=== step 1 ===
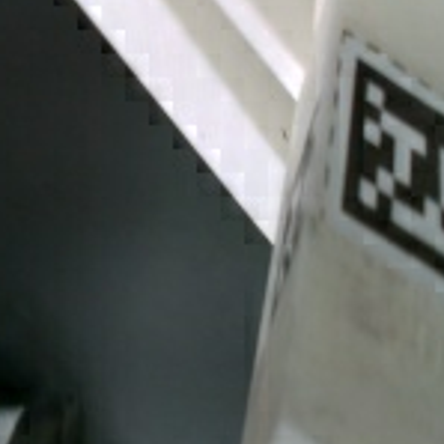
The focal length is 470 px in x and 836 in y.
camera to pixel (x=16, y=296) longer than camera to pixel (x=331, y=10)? yes
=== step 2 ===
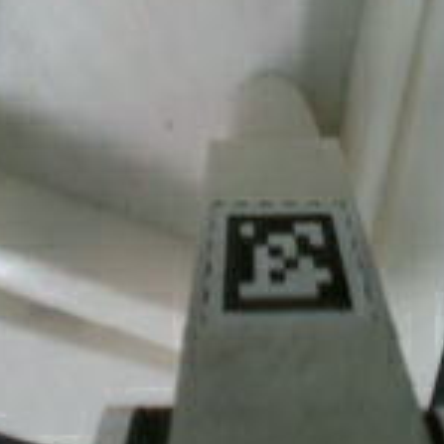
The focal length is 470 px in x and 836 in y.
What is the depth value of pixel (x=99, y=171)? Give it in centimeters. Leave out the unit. 14.5
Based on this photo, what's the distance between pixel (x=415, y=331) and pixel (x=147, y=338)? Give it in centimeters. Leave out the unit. 7.2
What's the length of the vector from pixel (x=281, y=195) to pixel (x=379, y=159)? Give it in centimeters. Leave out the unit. 3.4
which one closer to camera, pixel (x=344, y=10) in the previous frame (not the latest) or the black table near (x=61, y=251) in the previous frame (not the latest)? pixel (x=344, y=10) in the previous frame (not the latest)
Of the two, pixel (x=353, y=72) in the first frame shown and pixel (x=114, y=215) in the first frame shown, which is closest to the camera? pixel (x=353, y=72) in the first frame shown
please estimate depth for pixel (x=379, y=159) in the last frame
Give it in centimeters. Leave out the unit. 11.4
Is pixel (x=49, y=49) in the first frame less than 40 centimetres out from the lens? yes
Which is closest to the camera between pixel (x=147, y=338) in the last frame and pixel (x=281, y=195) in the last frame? pixel (x=281, y=195) in the last frame
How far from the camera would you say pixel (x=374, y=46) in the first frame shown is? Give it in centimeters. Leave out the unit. 8.2
